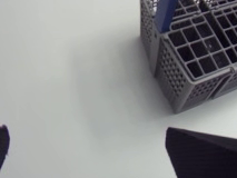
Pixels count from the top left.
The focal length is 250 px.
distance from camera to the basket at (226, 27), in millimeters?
271
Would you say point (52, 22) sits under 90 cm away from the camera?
yes
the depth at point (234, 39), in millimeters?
266
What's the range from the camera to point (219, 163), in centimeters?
7.3
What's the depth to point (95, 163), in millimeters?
334
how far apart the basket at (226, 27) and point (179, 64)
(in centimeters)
8.3
